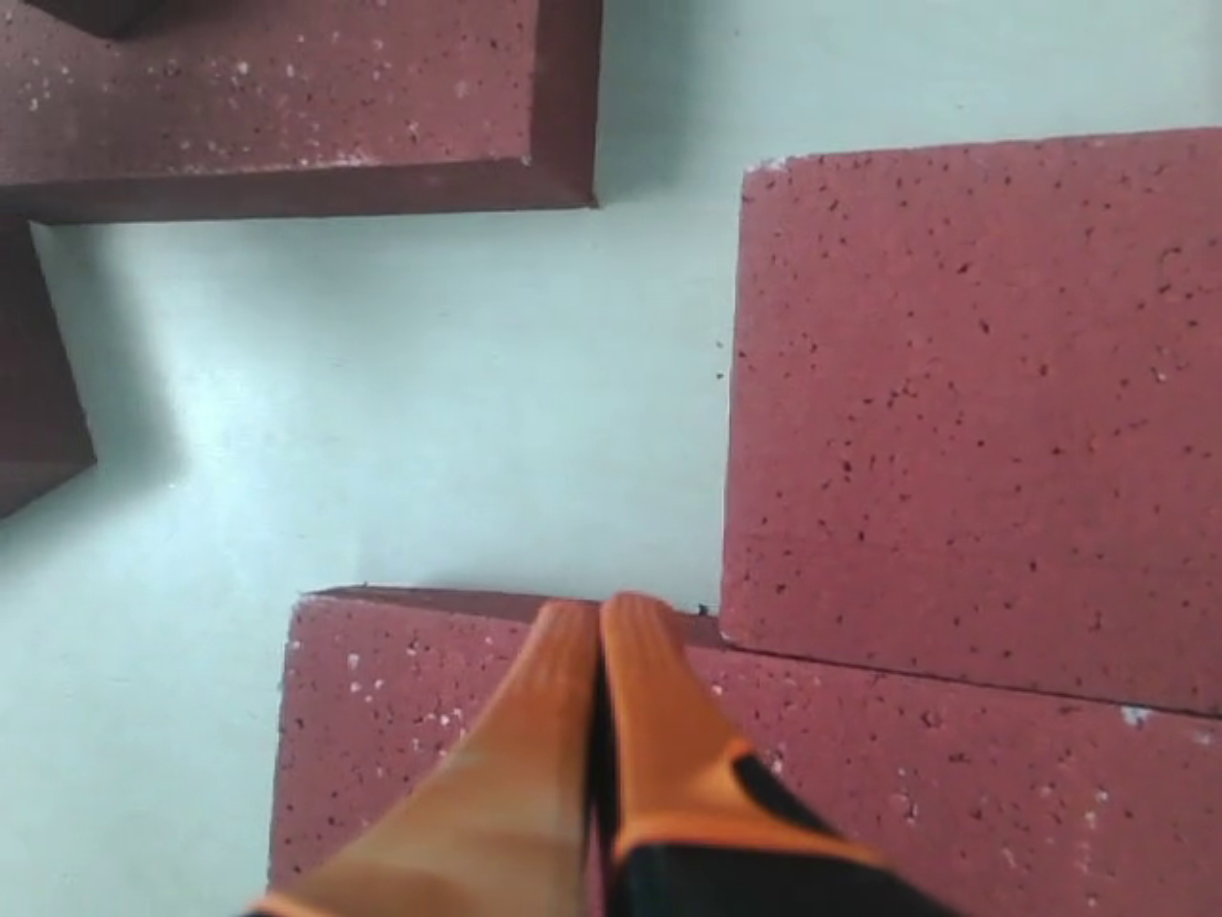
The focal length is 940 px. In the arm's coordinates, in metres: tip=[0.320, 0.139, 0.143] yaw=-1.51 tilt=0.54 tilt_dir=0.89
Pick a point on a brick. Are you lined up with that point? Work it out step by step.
Brick: at (974, 488)
Spot straight below the gripper: (784, 560)
Offset right in the image ≈ 0.040 m
Offset up in the image ≈ 0.019 m
Image right, in the arm's axes = (cos(yaw), sin(yaw)) = (cos(-1.51), sin(-1.51)) = (0.061, -0.998)
Image up, in the arm's axes = (-sin(yaw), cos(yaw)) = (0.998, 0.061)
Move = offset right × image right + offset up × image up = 0.040 × (0.061, -0.998) + 0.019 × (0.998, 0.061) = (0.021, -0.039) m
Target = tip + move = (0.320, 0.139) + (0.021, -0.039) = (0.341, 0.100) m
Distance to move = √(0.021² + (-0.039)²) = 0.044 m
Lined up (within 0.02 m)? 0.044 ≥ 0.02, so no
